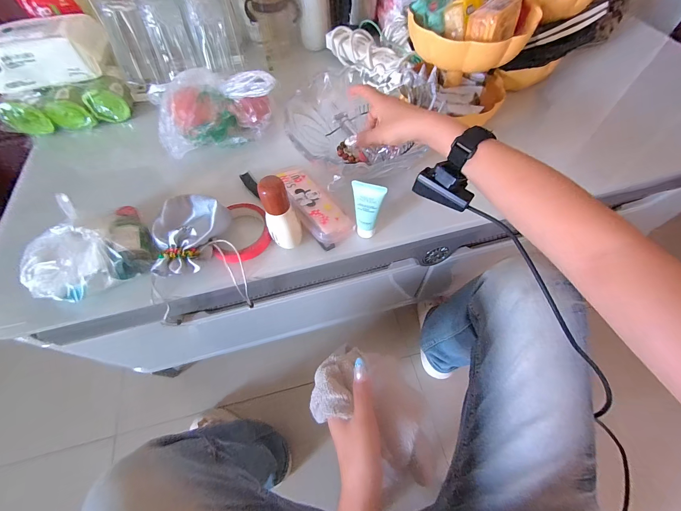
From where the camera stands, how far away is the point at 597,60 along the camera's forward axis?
792 mm

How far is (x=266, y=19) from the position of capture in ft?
2.160

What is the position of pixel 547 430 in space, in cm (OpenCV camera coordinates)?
(23.9, 20.3, 33.3)

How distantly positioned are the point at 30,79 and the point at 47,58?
0.182 ft

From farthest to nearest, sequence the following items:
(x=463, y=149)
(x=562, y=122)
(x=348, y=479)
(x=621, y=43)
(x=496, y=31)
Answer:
(x=562, y=122)
(x=621, y=43)
(x=496, y=31)
(x=463, y=149)
(x=348, y=479)

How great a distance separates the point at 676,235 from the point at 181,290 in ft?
5.122

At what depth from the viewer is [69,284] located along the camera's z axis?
0.376 meters

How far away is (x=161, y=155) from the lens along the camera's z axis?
2.159ft

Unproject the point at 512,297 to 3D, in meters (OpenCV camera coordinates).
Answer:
(0.225, 0.055, 0.377)

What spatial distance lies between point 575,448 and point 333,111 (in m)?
0.561

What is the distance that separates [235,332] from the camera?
2.828 feet

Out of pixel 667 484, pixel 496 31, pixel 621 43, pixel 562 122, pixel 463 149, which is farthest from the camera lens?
pixel 562 122

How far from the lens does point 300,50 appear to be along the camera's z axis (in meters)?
0.721

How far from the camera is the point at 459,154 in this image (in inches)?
12.80

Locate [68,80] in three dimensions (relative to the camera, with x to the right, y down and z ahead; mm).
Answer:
(-504, -324, 533)

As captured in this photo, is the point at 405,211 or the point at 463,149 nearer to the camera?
the point at 463,149

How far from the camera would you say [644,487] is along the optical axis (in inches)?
20.60

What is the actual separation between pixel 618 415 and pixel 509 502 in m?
0.411

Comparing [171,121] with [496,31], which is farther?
[171,121]

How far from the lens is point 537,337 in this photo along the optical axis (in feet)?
1.150

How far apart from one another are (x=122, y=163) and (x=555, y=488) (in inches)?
35.76

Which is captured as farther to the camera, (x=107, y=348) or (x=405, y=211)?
(x=107, y=348)

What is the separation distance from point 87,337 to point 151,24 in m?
0.576
